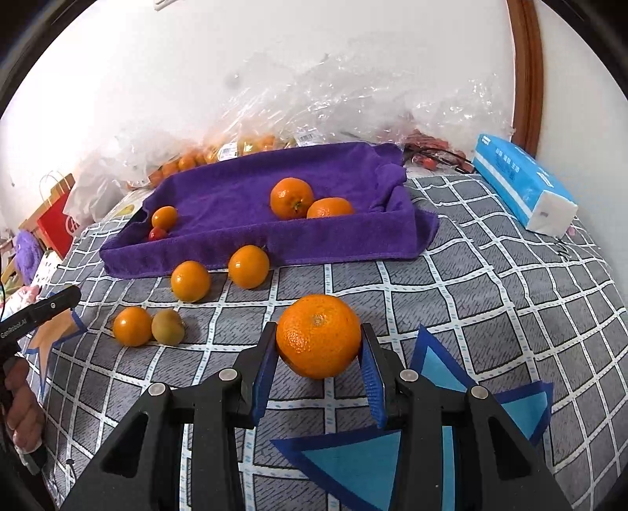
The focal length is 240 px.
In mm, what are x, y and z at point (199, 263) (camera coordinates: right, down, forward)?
(-104, -5, 194)

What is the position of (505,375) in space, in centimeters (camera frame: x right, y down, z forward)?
(11.4, 6.5, 10.3)

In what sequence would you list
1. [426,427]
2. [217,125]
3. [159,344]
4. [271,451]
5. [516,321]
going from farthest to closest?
[217,125], [159,344], [516,321], [271,451], [426,427]

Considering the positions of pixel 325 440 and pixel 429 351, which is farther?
pixel 429 351

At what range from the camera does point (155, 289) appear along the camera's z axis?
7.59 inches

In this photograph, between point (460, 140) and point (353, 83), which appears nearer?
point (353, 83)

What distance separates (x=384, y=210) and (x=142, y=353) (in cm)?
25.3

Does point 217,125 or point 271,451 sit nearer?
point 271,451

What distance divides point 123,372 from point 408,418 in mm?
194

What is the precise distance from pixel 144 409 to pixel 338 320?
0.08 metres

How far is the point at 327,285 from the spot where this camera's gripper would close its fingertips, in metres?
0.06

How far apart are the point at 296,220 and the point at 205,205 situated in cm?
18.3

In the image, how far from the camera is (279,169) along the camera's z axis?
13.24 inches

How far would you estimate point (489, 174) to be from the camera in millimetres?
247

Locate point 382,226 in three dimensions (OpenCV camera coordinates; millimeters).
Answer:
(49, -32, 178)

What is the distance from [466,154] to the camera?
0.33 meters

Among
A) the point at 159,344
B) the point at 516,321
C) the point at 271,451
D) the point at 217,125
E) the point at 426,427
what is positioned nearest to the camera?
the point at 426,427

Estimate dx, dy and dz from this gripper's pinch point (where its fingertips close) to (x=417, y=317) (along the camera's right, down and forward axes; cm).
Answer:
(6.3, -0.4, 1.8)

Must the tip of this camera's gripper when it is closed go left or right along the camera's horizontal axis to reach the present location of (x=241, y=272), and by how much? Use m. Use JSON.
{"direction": "left", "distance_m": 0.058}

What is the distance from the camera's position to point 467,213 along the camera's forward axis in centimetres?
22.5

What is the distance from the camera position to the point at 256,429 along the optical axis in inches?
4.11

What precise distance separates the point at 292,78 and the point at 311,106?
0.09m

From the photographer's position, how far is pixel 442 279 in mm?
166

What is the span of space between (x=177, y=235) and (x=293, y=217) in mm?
146

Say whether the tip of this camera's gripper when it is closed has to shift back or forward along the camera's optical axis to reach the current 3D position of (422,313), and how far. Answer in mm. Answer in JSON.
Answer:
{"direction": "forward", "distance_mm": 19}

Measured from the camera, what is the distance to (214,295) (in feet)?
0.61

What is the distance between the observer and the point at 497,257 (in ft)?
0.55
